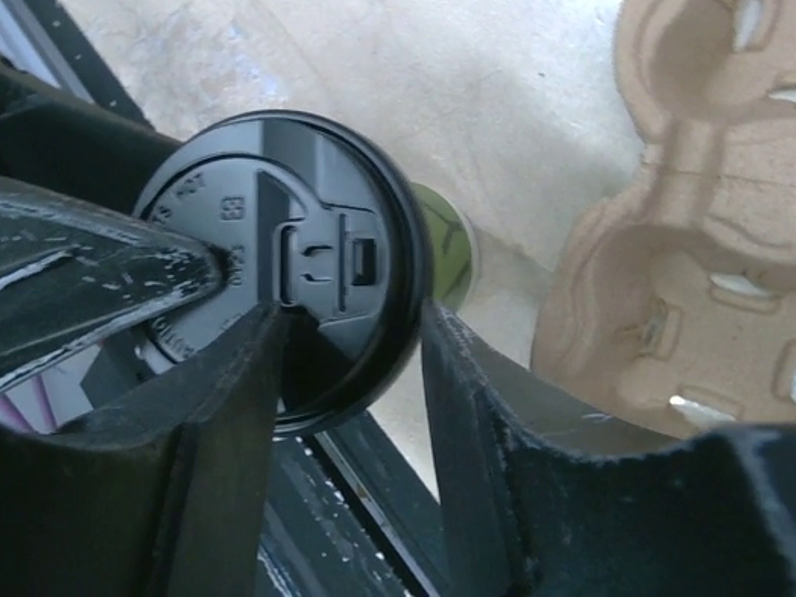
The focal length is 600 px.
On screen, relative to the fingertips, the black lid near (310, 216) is higher.
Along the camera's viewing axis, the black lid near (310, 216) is 146 mm out.
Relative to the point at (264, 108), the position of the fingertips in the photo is lower.
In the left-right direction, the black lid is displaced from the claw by 10 mm to the left.
